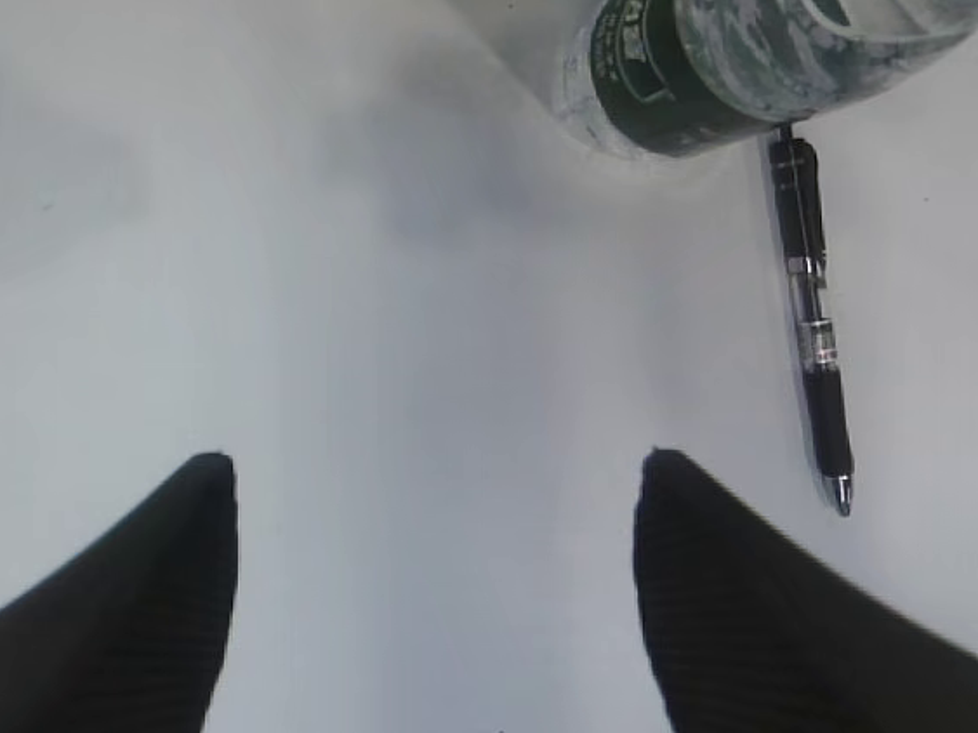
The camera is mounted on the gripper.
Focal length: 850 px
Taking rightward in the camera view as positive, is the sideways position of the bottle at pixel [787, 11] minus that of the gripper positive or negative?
positive
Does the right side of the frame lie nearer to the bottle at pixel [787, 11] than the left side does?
yes
